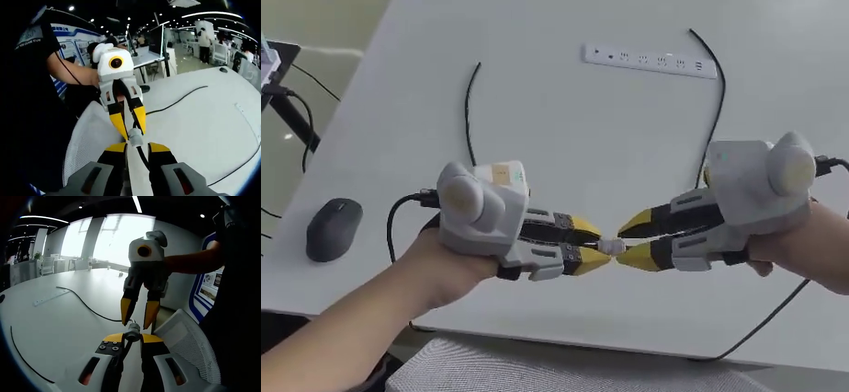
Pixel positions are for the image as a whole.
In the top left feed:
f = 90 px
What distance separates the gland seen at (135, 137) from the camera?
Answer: approximately 117 millimeters
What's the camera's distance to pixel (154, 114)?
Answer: approximately 369 millimeters
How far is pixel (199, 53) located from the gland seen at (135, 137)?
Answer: approximately 3928 millimeters
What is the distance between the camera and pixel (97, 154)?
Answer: approximately 230 millimeters
